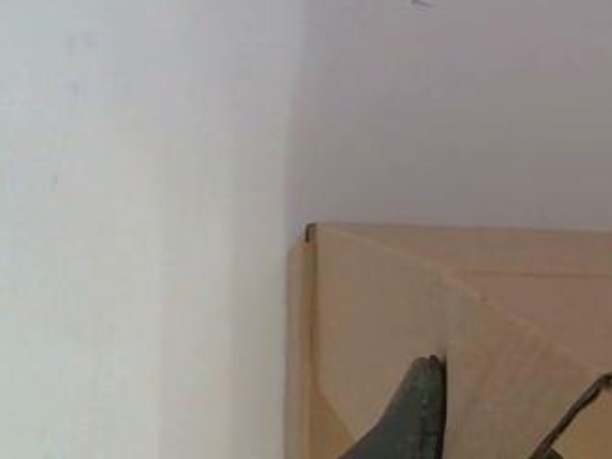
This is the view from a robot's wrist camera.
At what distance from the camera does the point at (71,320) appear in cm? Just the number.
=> 34.8
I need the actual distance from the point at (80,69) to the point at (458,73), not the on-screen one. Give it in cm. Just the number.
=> 16.4
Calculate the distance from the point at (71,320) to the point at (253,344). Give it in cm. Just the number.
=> 7.3
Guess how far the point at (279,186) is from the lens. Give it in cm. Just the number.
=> 36.2
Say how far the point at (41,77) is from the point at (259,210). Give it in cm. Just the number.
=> 10.2
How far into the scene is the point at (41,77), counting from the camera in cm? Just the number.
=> 35.7
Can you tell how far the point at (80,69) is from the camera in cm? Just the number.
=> 35.9
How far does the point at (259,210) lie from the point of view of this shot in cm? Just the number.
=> 36.1
